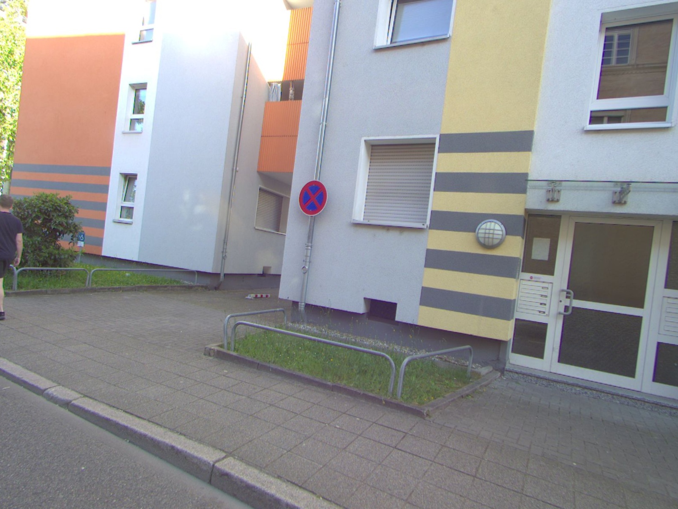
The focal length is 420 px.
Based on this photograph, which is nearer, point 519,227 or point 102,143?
point 519,227

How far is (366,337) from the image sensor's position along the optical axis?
6.90m

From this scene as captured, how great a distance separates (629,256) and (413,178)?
3839 millimetres

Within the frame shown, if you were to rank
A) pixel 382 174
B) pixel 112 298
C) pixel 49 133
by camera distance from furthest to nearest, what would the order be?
1. pixel 49 133
2. pixel 112 298
3. pixel 382 174

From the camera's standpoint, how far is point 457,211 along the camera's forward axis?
6.25m

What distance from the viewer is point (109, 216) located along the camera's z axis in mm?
13300

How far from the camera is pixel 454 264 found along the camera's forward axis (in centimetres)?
618

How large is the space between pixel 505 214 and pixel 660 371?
2628mm

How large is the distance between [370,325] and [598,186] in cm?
364

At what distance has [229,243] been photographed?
40.1 feet

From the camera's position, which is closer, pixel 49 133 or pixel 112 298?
pixel 112 298

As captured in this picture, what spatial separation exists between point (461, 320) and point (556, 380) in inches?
53.9

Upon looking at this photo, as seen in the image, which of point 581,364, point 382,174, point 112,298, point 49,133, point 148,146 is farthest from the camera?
point 49,133

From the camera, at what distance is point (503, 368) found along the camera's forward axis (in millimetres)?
5961

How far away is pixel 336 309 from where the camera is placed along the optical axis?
6991mm

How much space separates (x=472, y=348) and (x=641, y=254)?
11.7 ft

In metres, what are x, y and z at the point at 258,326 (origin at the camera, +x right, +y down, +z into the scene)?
(-1.31, 1.14, 6.73)

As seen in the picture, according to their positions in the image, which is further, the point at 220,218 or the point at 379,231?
the point at 220,218

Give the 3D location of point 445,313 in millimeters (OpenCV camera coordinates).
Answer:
(1551, 838, 6214)

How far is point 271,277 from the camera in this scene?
1504cm

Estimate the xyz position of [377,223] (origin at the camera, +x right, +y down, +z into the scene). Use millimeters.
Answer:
(602, -470, 6699)

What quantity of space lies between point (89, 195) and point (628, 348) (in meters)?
14.9

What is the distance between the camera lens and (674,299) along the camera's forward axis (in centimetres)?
541
